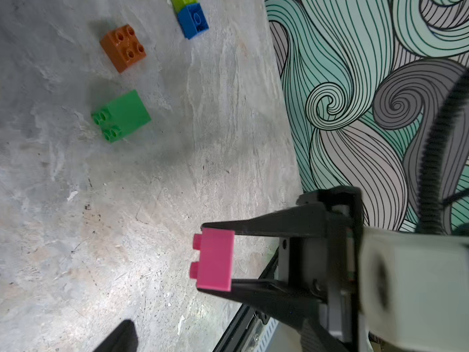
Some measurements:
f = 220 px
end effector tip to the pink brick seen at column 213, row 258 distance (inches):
1.8
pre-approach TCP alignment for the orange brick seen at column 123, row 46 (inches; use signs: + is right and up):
-4.1, 4.5
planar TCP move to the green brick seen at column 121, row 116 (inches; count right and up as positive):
-3.8, 2.1
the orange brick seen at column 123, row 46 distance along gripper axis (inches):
8.8
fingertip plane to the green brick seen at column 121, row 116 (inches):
6.8
